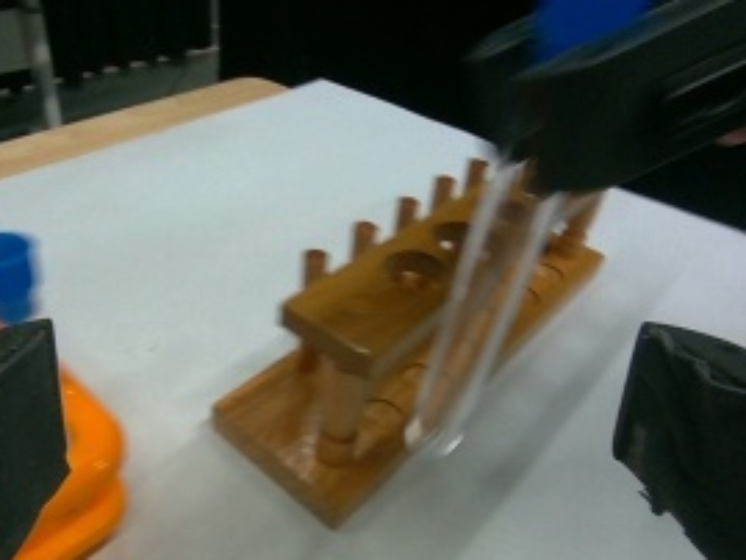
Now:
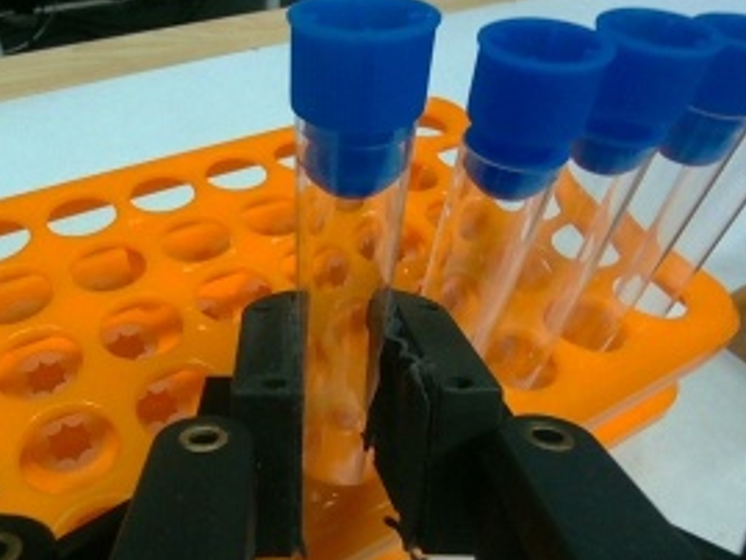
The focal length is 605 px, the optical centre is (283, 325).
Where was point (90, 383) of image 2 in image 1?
out of view
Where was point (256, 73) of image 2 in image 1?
out of view
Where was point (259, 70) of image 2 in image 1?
out of view
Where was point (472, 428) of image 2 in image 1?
on the gripper
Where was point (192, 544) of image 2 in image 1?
on the gripper
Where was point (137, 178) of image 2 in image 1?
out of view
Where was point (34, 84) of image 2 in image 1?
out of view
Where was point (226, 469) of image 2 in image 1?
on the gripper
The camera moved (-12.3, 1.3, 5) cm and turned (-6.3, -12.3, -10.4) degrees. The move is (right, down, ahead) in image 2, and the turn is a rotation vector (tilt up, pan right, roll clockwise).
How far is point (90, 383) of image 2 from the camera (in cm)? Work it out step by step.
In image 1: out of view, so can't triangulate
Depth ≈ 12.1 cm
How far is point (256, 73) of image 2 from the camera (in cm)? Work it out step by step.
In image 1: out of view, so can't triangulate
Depth ≈ 32.3 cm
